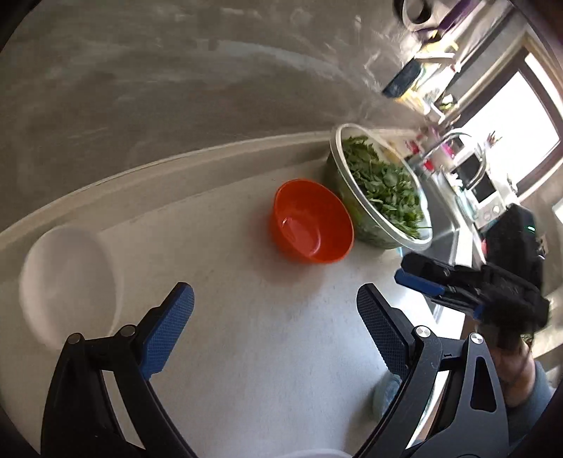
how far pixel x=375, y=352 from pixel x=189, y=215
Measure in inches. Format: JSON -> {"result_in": 11.6}
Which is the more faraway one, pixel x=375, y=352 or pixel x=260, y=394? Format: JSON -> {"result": "pixel x=375, y=352"}
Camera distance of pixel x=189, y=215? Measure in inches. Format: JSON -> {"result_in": 8.6}
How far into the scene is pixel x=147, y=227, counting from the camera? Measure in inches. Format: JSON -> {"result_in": 7.6}
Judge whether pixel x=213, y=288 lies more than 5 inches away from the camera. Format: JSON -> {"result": true}
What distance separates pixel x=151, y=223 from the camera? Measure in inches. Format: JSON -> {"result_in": 7.7}
